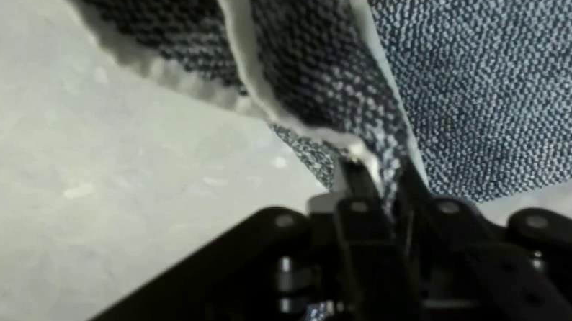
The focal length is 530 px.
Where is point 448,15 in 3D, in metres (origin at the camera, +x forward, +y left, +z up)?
(0.245, -0.076, 0.068)

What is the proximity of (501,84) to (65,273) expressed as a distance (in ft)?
1.052

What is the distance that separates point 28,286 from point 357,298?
38.3 centimetres

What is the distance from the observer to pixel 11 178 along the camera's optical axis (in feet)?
1.105

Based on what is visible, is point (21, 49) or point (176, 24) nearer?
point (176, 24)

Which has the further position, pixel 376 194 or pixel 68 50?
pixel 68 50

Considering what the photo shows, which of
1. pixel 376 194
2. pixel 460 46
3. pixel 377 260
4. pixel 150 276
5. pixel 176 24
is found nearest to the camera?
pixel 377 260

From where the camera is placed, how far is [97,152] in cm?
31.8

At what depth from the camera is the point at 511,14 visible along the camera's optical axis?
0.801 ft

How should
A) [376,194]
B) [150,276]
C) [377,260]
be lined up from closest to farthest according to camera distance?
1. [377,260]
2. [376,194]
3. [150,276]

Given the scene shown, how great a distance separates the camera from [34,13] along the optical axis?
262mm

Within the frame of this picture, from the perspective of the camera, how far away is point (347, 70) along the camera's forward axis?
159mm

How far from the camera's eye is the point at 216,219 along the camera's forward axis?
345 mm

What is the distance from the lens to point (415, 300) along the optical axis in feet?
0.295

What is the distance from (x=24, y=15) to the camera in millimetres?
263

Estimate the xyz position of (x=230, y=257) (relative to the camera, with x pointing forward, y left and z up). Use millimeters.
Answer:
(108, 11, -19)

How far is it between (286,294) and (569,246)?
0.062m

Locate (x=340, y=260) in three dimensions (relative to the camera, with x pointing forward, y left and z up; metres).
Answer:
(0.108, -0.011, -0.020)

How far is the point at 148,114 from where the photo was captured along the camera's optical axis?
29.7 cm

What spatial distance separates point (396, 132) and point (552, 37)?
14.1 cm

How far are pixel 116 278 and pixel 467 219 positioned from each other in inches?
12.66

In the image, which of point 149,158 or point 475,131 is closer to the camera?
point 475,131
